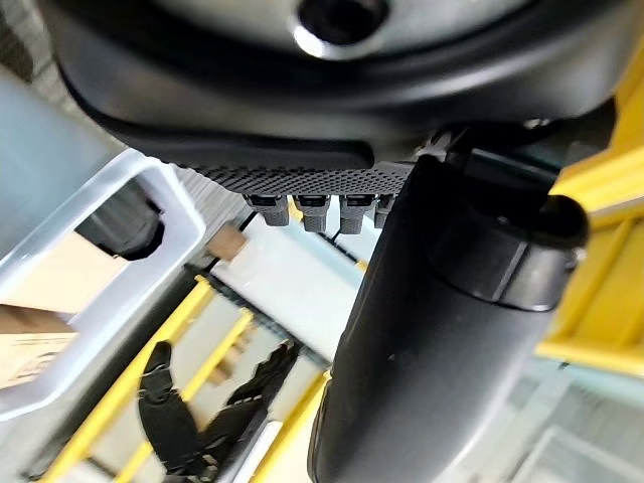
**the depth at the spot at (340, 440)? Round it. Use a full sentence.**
The spot at (340, 440) is at a depth of 8 centimetres.

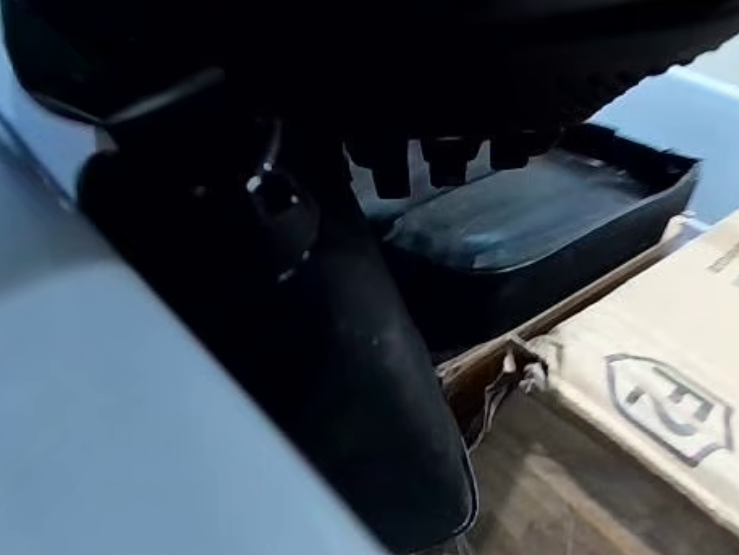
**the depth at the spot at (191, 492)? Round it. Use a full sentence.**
The spot at (191, 492) is at a depth of 4 centimetres.

